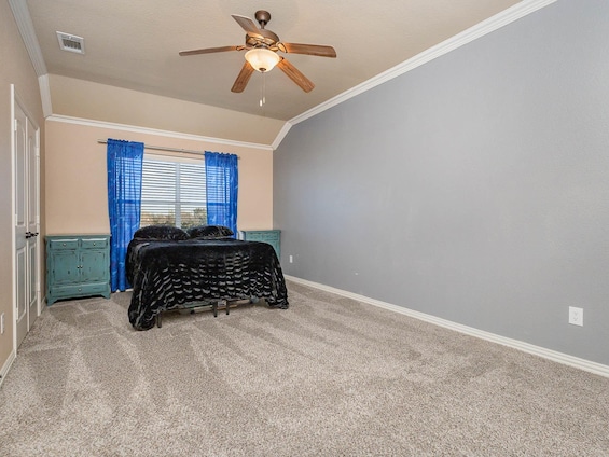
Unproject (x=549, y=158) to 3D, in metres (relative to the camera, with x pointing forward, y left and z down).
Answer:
(2.37, -1.84, -0.52)

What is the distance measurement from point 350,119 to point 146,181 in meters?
3.27

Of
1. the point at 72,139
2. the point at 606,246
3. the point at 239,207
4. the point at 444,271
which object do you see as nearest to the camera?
the point at 606,246

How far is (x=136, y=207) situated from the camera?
4.99m

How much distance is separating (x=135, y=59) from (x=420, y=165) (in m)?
3.22

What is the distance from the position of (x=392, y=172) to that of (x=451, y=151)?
741 millimetres

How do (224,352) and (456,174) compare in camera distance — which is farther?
(456,174)

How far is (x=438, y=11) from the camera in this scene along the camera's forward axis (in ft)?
8.52

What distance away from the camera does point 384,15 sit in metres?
2.67

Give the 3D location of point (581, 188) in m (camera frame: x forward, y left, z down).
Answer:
(2.22, -1.95, -0.28)

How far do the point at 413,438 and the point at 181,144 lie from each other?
5193 mm

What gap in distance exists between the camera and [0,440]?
61.2 inches

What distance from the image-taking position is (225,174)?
5.70 metres

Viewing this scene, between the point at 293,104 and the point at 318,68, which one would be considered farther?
the point at 293,104

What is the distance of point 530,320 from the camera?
8.16ft

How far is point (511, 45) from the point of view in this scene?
8.53ft

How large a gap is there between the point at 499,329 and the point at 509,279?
0.43 m

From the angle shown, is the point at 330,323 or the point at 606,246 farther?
the point at 330,323

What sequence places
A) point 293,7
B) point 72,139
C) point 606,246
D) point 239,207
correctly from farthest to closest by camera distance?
point 239,207
point 72,139
point 293,7
point 606,246

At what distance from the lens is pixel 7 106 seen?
2.29 m

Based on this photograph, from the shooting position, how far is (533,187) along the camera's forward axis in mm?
2471

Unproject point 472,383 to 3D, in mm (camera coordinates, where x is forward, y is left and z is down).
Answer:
(2032, -1072, 984)

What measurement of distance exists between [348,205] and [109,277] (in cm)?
331
